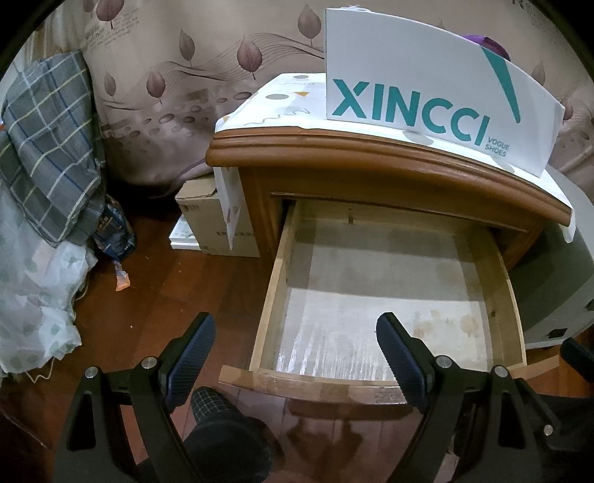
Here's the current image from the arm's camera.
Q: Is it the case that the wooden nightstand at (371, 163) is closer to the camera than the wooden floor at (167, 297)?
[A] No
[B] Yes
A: B
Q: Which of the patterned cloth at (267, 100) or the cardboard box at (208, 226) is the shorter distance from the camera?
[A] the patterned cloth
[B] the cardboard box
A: A
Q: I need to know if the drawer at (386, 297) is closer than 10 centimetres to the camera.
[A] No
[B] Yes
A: A
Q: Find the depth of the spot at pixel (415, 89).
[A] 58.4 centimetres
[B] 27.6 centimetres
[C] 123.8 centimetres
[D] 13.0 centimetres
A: D
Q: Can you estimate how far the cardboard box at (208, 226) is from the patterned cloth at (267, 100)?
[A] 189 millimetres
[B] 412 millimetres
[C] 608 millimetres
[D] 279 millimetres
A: B
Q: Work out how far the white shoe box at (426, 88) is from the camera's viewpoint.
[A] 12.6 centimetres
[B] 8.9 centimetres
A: A
